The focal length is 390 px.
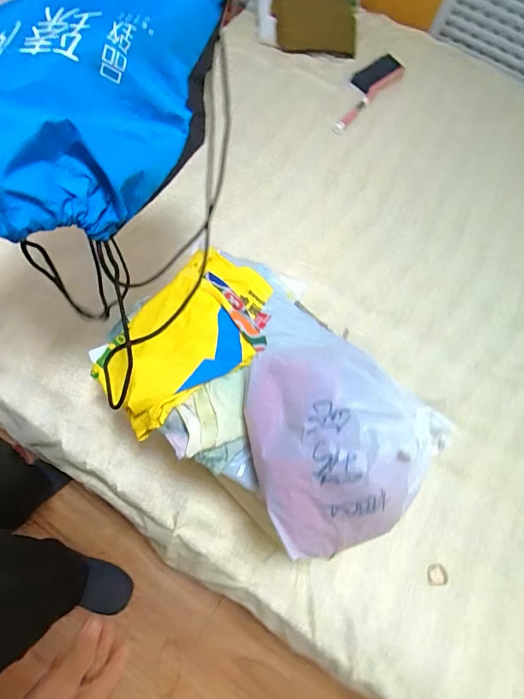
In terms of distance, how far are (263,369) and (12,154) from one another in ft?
1.11

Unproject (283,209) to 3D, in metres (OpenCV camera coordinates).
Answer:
(0.053, -0.376, 1.050)

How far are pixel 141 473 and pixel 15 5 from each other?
26.66 inches

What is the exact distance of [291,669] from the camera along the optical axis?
100.4 cm

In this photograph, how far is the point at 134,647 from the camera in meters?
0.98

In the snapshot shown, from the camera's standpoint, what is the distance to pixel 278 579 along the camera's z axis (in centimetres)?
69.4

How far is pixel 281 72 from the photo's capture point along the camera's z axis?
1.23 metres

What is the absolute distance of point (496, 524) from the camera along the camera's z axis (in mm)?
771

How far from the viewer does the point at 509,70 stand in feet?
4.40

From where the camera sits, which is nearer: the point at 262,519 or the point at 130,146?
the point at 130,146

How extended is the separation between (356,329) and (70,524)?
0.93 m

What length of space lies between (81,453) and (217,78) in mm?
668

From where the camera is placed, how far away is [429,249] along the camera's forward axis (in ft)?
3.31

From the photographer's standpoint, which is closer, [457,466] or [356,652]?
[356,652]

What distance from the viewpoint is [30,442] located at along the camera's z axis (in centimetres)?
76.2

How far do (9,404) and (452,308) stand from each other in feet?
3.21

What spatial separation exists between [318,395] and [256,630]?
90.6cm

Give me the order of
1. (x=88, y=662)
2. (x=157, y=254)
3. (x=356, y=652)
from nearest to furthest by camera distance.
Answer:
(x=88, y=662), (x=356, y=652), (x=157, y=254)

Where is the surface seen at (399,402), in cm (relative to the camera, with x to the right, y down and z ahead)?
(16.4, 6.3, 48.5)

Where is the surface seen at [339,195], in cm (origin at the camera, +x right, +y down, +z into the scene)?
(20.2, -41.2, 105.7)

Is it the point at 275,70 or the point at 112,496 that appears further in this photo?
the point at 275,70

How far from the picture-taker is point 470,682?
0.65 m

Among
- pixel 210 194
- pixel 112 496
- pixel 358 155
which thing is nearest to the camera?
pixel 210 194
